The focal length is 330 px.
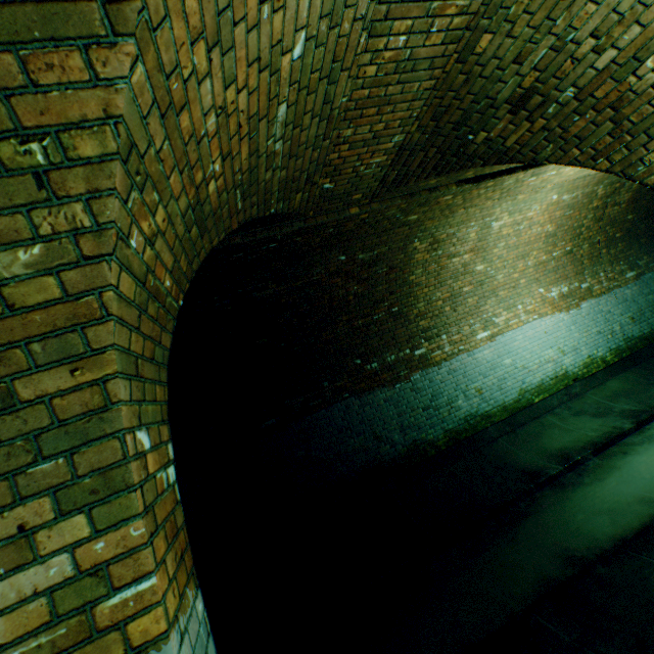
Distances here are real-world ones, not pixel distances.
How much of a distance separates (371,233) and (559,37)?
9.79ft

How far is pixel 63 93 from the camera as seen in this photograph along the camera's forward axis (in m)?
0.92

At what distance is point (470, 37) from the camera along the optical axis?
2.38 metres

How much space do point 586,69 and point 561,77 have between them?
156 mm

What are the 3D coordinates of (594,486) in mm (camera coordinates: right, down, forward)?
(3945, 2361, 4828)

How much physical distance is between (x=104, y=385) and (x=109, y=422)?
0.12 m

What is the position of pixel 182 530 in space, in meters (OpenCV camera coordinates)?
(-0.64, 0.90, 1.44)

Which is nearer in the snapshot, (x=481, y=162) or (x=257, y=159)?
(x=257, y=159)

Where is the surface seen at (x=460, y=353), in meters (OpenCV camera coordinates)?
(2.91, 0.57, 7.12)

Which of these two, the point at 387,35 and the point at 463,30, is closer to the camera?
the point at 387,35

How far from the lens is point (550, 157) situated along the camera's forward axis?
327 cm

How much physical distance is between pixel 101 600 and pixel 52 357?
77cm

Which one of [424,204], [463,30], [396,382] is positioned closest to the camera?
[463,30]

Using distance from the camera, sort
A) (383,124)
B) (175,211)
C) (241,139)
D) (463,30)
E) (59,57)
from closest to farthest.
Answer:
(59,57)
(175,211)
(241,139)
(463,30)
(383,124)

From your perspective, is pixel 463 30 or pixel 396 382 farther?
pixel 396 382

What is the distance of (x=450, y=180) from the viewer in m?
4.56

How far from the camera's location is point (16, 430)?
101 centimetres

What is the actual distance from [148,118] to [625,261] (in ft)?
37.7

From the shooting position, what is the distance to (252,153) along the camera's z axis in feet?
7.21

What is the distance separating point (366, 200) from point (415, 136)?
3.56ft

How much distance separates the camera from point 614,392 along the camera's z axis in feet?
23.5

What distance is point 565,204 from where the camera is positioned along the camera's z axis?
7.31m

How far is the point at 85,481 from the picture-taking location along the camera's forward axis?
1.05 meters
